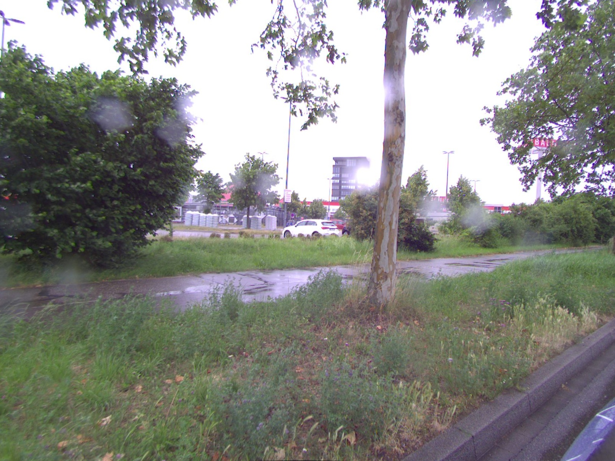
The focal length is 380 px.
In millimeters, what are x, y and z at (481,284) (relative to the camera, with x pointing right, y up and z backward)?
(3968, -1185, -8802)

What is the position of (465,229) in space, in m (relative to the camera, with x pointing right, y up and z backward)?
(9.62, 0.03, -23.41)

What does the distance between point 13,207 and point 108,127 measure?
2.62 metres

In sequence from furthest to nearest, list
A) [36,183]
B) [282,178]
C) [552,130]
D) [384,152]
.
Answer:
[282,178]
[552,130]
[36,183]
[384,152]

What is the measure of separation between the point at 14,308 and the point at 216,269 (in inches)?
177

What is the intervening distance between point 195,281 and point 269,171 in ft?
95.9

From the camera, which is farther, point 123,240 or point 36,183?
point 123,240

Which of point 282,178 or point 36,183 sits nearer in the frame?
point 36,183

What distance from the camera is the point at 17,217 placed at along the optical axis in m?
7.60

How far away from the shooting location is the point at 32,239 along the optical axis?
8235 millimetres

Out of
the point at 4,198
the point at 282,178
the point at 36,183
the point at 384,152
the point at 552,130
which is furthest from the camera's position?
the point at 282,178

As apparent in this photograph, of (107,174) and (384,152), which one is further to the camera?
(107,174)

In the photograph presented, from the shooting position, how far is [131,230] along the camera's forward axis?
27.6ft

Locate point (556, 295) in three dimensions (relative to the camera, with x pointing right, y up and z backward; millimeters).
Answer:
(3805, -950, -5902)

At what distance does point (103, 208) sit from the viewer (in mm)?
8032

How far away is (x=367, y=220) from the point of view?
18.0 metres

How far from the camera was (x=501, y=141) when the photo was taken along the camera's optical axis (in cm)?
1522

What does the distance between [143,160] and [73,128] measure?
2.01 m

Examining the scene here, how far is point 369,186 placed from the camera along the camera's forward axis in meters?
18.5

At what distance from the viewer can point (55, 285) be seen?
7.50 meters

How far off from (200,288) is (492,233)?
68.2ft

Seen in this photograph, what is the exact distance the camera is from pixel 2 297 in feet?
21.1

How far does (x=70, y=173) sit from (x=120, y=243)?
1.76 m
